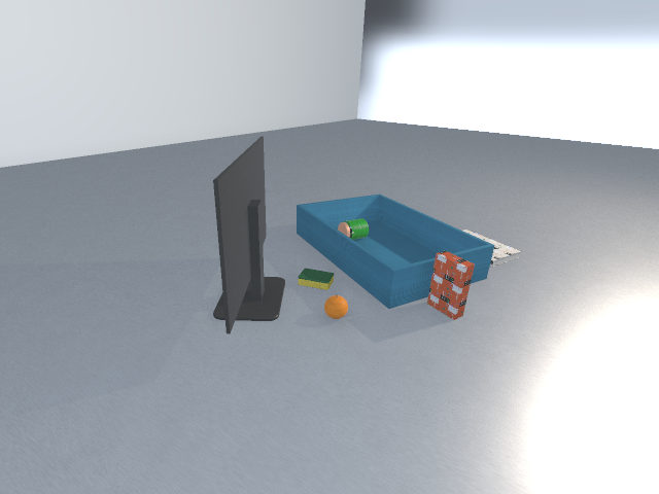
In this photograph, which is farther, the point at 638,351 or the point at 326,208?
the point at 326,208

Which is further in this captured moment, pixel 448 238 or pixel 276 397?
pixel 448 238

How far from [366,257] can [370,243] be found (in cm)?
35.2

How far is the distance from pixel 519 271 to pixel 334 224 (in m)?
0.713

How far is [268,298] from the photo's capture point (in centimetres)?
103.9

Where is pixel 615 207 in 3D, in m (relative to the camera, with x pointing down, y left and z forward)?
(-0.215, -1.549, 2.036)

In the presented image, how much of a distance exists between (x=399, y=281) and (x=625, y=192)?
215.9 cm

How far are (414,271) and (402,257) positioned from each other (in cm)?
30.7

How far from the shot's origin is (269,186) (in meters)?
2.117

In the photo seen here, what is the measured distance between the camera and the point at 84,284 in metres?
1.085

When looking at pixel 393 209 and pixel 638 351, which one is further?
pixel 393 209

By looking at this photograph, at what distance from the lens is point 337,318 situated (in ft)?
3.174

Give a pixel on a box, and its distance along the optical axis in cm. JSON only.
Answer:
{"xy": [450, 284], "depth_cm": 98.5}

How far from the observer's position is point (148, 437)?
0.643 m

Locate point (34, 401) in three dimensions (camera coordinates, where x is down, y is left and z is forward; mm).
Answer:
(289, 551, 701)

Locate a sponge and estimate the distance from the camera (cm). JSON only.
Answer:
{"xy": [315, 279], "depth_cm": 111.3}

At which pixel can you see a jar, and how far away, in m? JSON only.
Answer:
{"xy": [354, 228], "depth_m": 1.415}

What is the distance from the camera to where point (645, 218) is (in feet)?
6.155

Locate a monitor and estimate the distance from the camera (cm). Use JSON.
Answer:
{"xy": [244, 242], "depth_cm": 90.2}

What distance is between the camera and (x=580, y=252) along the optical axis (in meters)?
1.451

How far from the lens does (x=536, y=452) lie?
64.9cm
